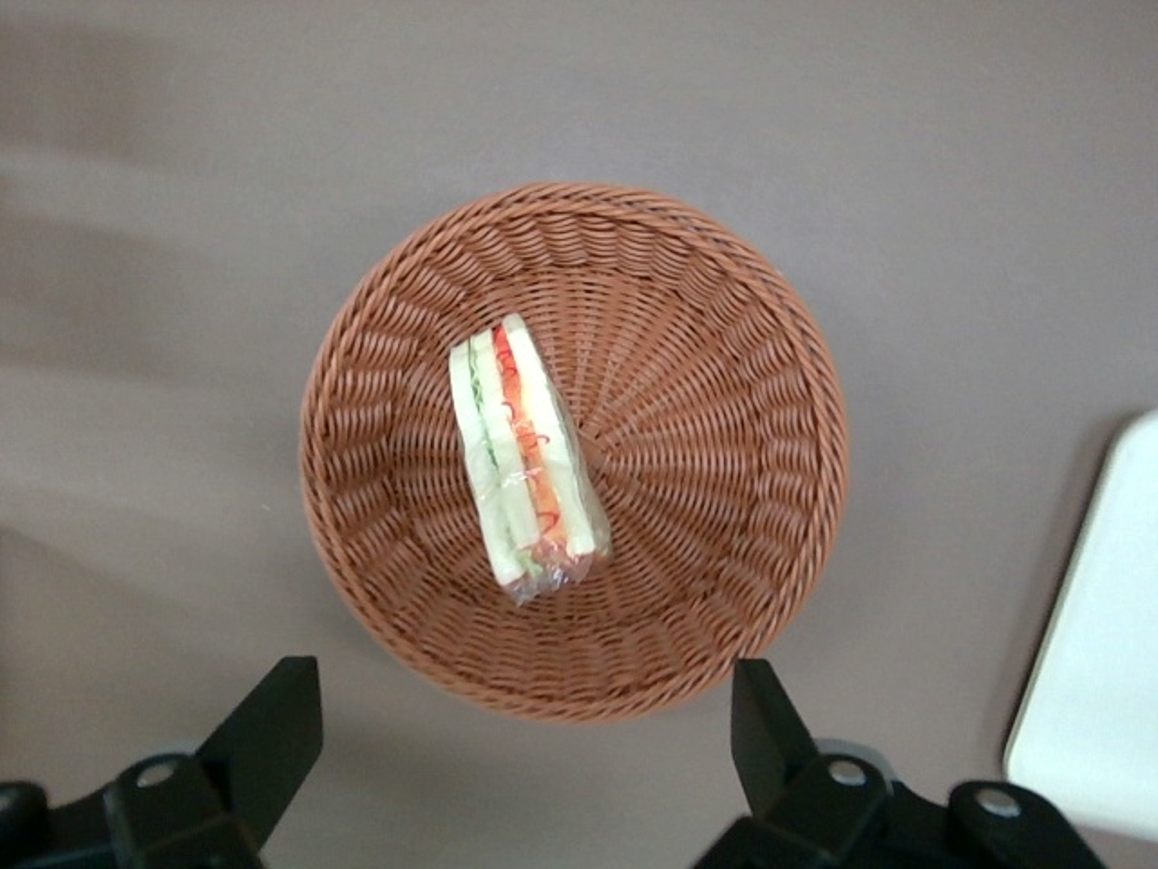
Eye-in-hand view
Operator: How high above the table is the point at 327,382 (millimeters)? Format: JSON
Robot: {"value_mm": 57}
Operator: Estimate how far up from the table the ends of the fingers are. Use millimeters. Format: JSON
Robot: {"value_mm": 268}
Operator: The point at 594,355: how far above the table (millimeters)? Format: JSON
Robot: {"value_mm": 17}
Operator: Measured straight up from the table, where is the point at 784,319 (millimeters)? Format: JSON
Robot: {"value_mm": 61}
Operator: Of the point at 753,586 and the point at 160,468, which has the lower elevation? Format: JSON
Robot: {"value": "point at 160,468"}
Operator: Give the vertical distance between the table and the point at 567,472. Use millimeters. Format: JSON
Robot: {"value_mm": 105}
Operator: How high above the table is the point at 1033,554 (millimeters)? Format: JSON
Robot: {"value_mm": 0}
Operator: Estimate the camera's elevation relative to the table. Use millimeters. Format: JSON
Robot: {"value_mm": 422}
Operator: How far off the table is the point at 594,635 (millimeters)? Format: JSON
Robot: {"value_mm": 16}
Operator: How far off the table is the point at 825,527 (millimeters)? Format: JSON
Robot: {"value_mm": 59}
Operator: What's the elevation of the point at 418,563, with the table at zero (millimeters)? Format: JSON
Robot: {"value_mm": 18}
